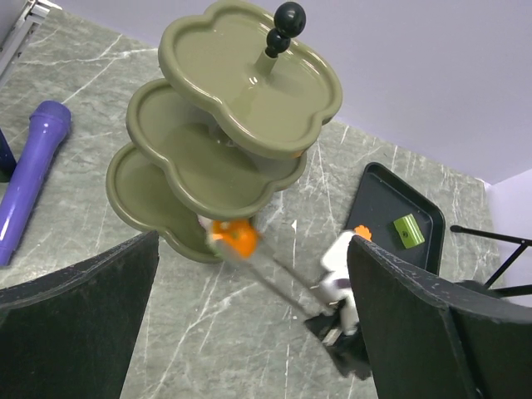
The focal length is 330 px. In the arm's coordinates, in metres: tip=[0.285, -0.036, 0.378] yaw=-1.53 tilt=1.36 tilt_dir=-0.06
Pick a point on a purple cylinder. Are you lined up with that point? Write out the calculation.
Purple cylinder: pixel (51, 118)
Spot straight below the gripper: (148, 318)
Gap right in the picture ≈ -0.179 m
Gap up in the picture ≈ 0.248 m
Picture right, in the arm's axes = (cos(yaw), sin(yaw)) = (cos(-1.53), sin(-1.53)) = (0.041, -0.999)
Picture up, in the arm's axes = (-sin(yaw), cos(yaw)) = (0.999, 0.041)
Move = gap right × picture right + gap up × picture up = -0.179 × (0.041, -0.999) + 0.248 × (0.999, 0.041) = (0.240, 0.189) m
Target = tip + move = (0.285, -0.036) + (0.240, 0.189) = (0.525, 0.153) m
Distance to move = √(0.240² + 0.189²) = 0.305 m
Lined up (within 0.02 m)? 0.305 ≥ 0.02, so no
